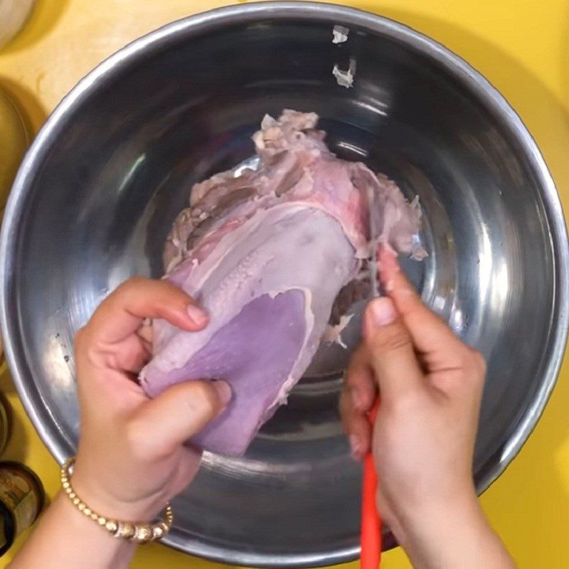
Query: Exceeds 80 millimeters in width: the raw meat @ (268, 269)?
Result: Yes
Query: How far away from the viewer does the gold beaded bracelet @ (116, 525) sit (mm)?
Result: 573 millimeters
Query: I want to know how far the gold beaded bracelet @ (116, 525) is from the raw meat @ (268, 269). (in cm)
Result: 17.6 centimeters
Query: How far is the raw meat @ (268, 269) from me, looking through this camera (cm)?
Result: 61.1 centimeters
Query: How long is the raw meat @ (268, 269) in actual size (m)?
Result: 0.220 meters
